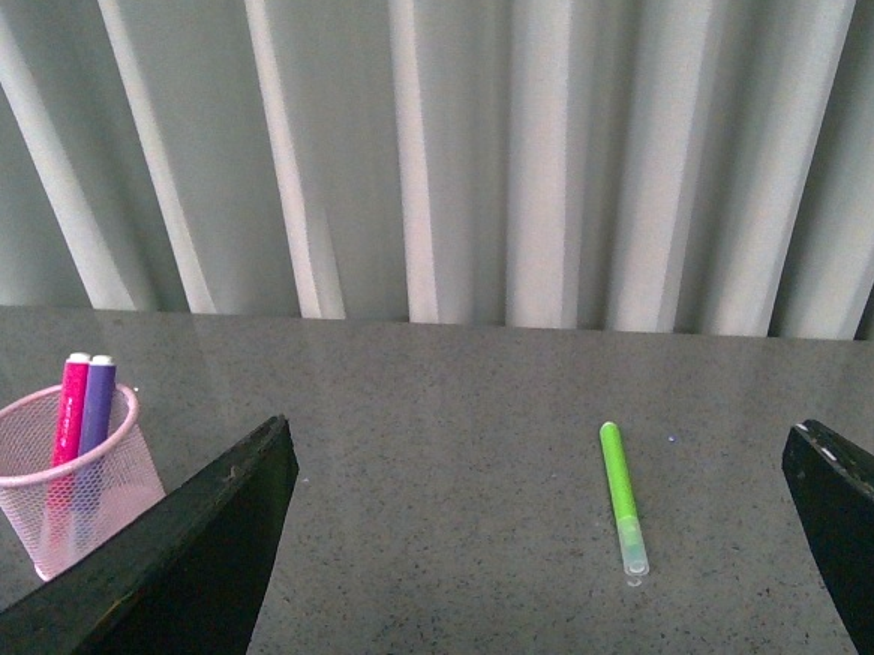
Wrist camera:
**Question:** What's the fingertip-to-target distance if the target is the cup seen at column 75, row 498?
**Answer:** ~13.4 inches

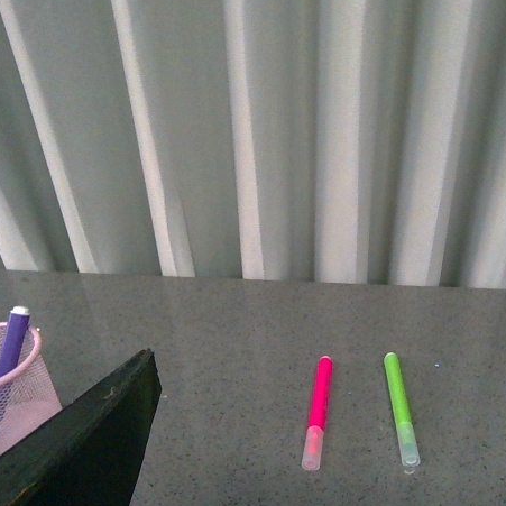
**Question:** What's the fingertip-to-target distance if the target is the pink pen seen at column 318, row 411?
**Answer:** ~13.3 inches

